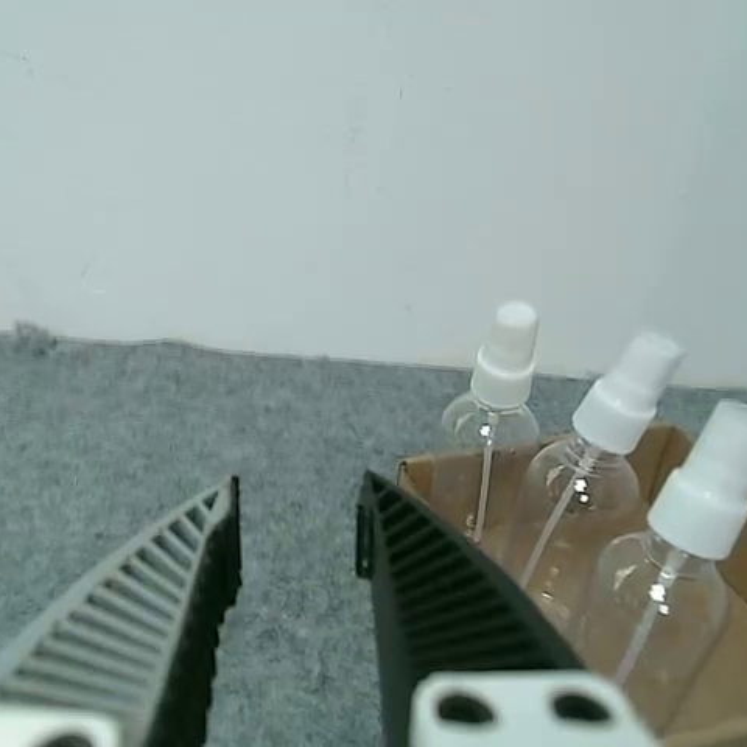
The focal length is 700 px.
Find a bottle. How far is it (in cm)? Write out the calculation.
Pixel: (578, 501)
Edges: (554, 443), (640, 501)
Apparent size = sqrt((640 - 554)^2 + (501 - 443)^2) = 104 px
Real size: about 4.3 cm
Distance from the camera = focal length * real size / apparent size = 700 * 4.3 / 104 = 28.9 cm
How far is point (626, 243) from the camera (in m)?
0.571
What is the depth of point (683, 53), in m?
0.490
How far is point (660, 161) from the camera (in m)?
0.532
